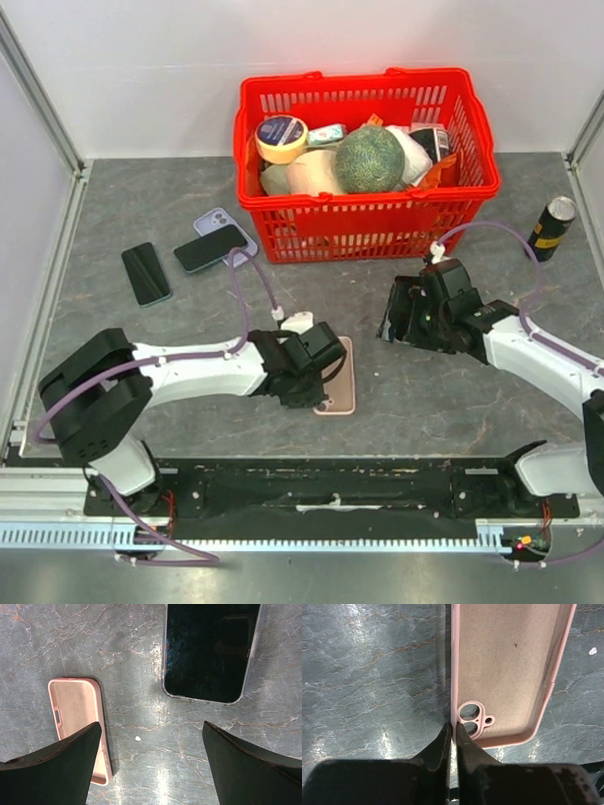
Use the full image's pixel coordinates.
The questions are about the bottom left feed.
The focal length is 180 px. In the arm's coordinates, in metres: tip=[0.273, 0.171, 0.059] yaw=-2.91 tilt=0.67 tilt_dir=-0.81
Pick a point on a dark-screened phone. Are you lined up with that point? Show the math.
Dark-screened phone: pixel (211, 650)
Going straight down, the gripper lands at: (168, 707)
Gap right in the picture ≈ 0.040 m
Gap up in the picture ≈ 0.059 m
Picture right, in the arm's axes = (cos(yaw), sin(yaw)) = (cos(-2.91), sin(-2.91)) = (-0.973, -0.230)
Picture up, in the arm's axes = (-sin(yaw), cos(yaw)) = (0.230, -0.973)
Move = gap right * picture right + gap up * picture up = 0.040 * (-0.973, -0.230) + 0.059 * (0.230, -0.973) = (-0.025, -0.067) m
Target = tip + move = (0.273, 0.171) + (-0.025, -0.067) = (0.248, 0.104) m
Distance to move = sqrt((-0.025)^2 + (-0.067)^2) = 0.072 m
Lined up (within 0.02 m)? 0.072 >= 0.02, so no
